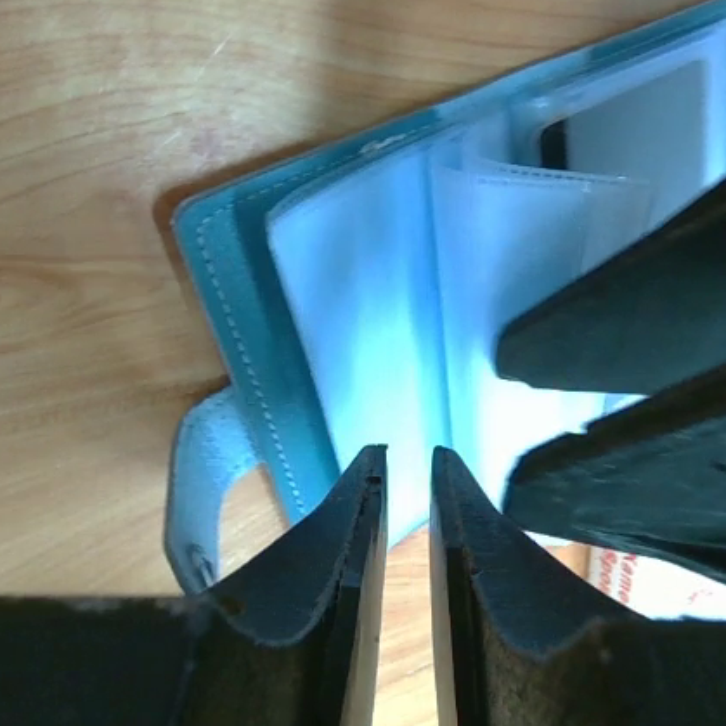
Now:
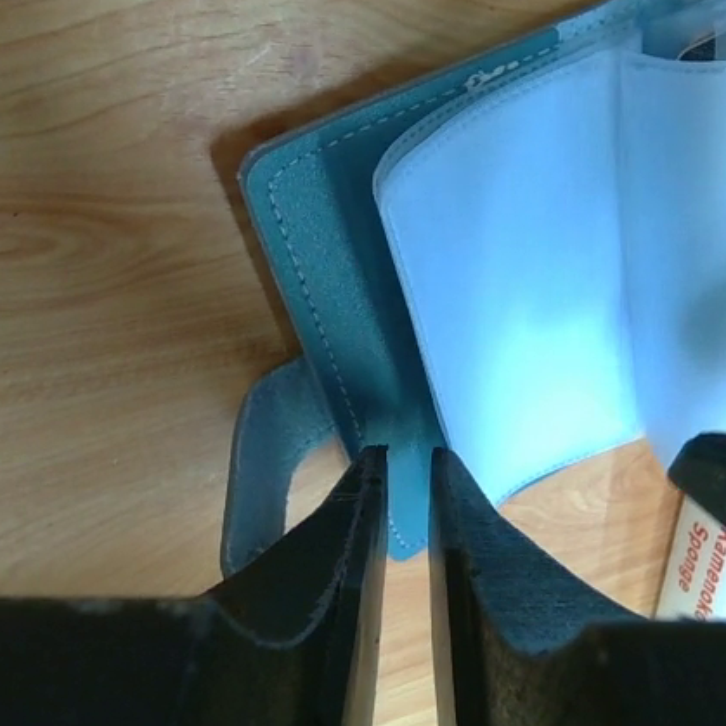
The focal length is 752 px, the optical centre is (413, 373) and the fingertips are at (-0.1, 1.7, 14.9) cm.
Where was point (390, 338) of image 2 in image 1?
[297, 376]
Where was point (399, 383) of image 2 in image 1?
[307, 414]
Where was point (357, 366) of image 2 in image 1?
[276, 394]
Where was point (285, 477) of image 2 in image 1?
[216, 503]
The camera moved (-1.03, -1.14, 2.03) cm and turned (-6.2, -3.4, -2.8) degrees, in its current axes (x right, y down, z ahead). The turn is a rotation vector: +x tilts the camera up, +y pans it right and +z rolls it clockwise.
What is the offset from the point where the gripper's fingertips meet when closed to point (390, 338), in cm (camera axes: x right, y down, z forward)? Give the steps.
Match in image 1: (297, 376)
Lens distortion: small
With the camera's turn undone = (297, 376) rotated by (6.2, 3.4, 2.8) degrees = (344, 290)
Shift in y = 290 − 338 = -48 px
Pixels from centre = 290 − 373 = -83 px
Depth = (focal length × move down − pixels from centre × move ahead) / shift = (752 × (-1.14) − (-83) × 2.03) / (-48) = (-857.28 − (-168.49)) / (-48) = -688.79 / (-48) = 14.3 cm
Right of the camera = (x − centre x) × depth / focal length = (390 − 413) × 14.3 / 752 = -0.4 cm
Down from the camera = (y − centre y) × depth / focal length = (338 − 373) × 14.3 / 752 = -0.7 cm
Offset = (right, down, depth) − fingertips = (-0.4, -0.7, 14.3) − (-0.1, 1.7, 14.9) = (-0.3, -2.4, -0.6) cm
Between the fingers? no
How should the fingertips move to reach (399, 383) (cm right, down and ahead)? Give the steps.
Match in image 1: (307, 414)
Lens distortion: small
With the camera's turn undone = (307, 414) rotated by (6.2, 3.4, 2.8) degrees = (352, 328)
Shift in y = 328 − 383 = -55 px
Pixels from centre = 328 − 373 = -45 px
Depth = (focal length × move down − pixels from centre × move ahead) / shift = (752 × (-1.14) − (-45) × 2.03) / (-55) = (-857.28 − (-91.35)) / (-55) = -765.93 / (-55) = 13.9 cm
Right of the camera = (x − centre x) × depth / focal length = (399 − 413) × 13.9 / 752 = -0.3 cm
Down from the camera = (y − centre y) × depth / focal length = (383 − 373) × 13.9 / 752 = 0.2 cm
Offset = (right, down, depth) − fingertips = (-0.3, 0.2, 13.9) − (-0.1, 1.7, 14.9) = (-0.2, -1.5, -1.0) cm
Between the fingers? maybe
